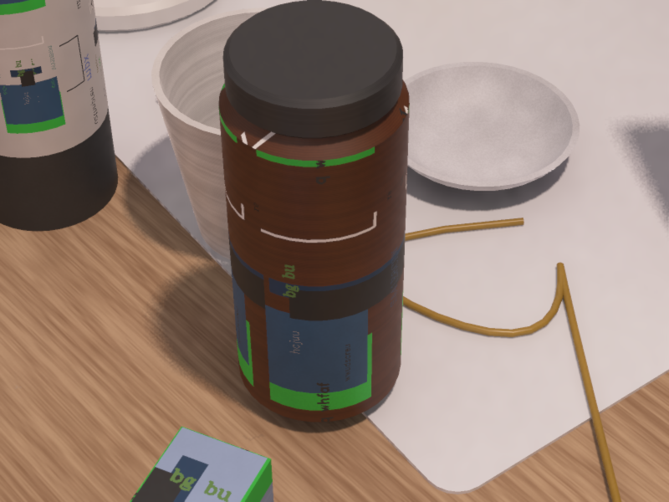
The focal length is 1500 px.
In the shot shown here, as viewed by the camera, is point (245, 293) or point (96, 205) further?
point (96, 205)

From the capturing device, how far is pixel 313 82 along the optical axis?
0.449 meters

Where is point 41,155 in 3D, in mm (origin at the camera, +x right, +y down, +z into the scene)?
(-117, -38, 597)

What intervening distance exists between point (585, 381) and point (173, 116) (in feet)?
0.596

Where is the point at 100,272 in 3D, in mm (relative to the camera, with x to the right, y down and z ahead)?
(-95, 9, 606)

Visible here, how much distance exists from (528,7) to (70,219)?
25.7 centimetres

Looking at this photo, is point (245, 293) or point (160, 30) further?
point (160, 30)

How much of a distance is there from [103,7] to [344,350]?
27.5 cm

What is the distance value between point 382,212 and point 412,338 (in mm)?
107

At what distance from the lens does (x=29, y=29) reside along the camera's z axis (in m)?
0.557

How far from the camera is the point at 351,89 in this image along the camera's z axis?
44.7 cm

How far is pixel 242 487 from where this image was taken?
0.431 meters

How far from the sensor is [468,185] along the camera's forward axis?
2.015ft

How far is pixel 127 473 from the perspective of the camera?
1.745 ft

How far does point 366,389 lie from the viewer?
534mm

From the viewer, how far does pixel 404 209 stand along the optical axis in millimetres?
498

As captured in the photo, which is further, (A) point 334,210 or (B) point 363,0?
(B) point 363,0

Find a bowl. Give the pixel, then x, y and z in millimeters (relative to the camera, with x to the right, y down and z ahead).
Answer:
(487, 125), at (68, -55, 664)
